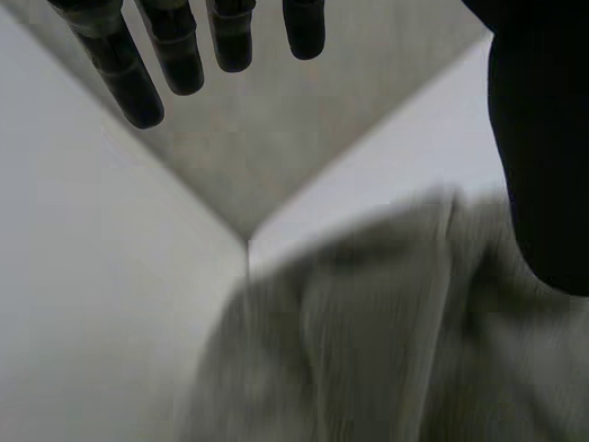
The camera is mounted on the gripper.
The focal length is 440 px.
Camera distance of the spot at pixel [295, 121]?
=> about 59.2 centimetres
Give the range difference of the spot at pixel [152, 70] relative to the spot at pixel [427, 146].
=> about 9.1 centimetres
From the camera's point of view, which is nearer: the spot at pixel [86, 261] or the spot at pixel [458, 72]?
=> the spot at pixel [86, 261]
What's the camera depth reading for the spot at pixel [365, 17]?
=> about 55.5 centimetres
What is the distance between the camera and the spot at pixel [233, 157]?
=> about 59.9 centimetres
